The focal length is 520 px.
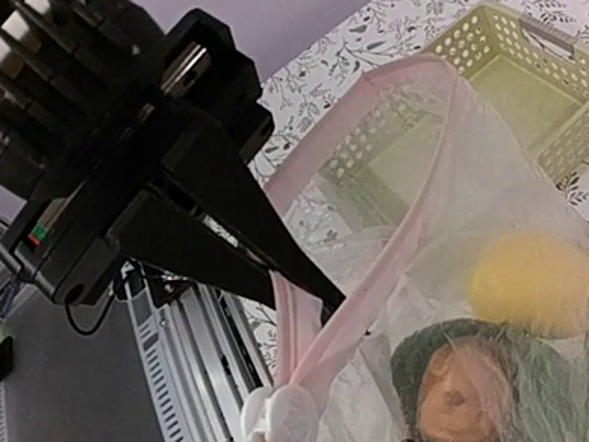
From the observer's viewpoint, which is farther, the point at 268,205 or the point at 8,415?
the point at 8,415

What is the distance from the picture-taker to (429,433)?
190 millimetres

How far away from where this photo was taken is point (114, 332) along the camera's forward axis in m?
0.700

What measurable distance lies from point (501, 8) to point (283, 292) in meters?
0.509

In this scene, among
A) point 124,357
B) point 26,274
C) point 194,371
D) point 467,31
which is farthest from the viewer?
point 124,357

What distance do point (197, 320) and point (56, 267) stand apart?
50.6 cm

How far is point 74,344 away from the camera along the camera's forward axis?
0.737 metres

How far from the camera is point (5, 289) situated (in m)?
0.961

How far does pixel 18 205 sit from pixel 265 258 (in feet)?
2.738

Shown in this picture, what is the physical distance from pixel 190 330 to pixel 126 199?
51.4 centimetres

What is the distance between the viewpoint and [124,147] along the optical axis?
14.1 centimetres

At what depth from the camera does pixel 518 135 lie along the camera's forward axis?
51.8 cm

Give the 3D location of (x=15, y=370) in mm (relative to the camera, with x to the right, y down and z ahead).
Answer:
(-490, 266, 796)

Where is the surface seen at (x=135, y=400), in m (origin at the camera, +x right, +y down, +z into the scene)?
(-0.203, 0.230, 0.613)

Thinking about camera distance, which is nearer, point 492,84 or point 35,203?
point 35,203

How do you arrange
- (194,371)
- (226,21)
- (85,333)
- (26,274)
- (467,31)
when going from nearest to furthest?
(26,274)
(467,31)
(194,371)
(85,333)
(226,21)

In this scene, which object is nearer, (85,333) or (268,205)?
(268,205)

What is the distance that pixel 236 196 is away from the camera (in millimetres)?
143

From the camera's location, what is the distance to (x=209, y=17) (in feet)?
0.491

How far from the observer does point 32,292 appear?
88.1 cm

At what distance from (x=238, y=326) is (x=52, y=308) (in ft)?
1.389

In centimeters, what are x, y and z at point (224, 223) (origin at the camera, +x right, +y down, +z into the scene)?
(-1.9, 0.1, 14.3)

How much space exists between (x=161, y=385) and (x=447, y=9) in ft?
2.108
